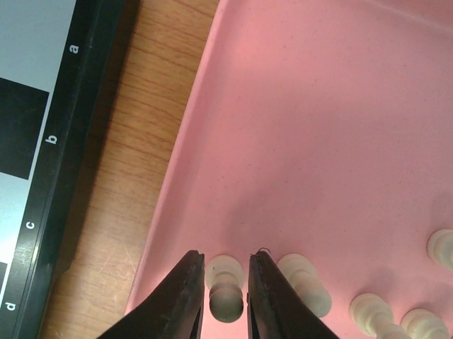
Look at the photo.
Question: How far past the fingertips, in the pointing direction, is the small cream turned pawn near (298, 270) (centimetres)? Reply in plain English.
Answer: Only counting the approach direction, the small cream turned pawn near (298, 270) is forward of the fingertip plane by 0.8 cm.

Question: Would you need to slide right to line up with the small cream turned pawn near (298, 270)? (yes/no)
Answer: Yes.

